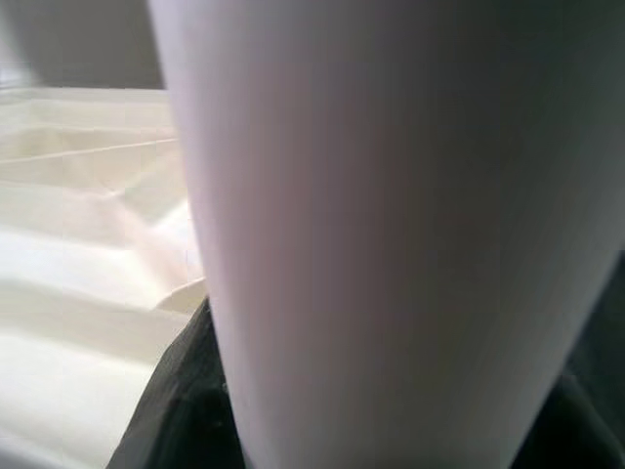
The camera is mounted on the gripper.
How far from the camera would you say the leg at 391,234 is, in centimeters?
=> About 4.7 centimeters.
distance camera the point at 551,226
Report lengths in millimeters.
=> Around 48 millimeters.
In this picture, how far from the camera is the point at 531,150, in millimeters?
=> Roughly 44 millimeters from the viewpoint.
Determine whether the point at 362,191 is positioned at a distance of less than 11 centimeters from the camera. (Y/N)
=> Y
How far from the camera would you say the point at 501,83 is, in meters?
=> Around 0.041 meters.
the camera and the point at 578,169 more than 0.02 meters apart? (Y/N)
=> Y
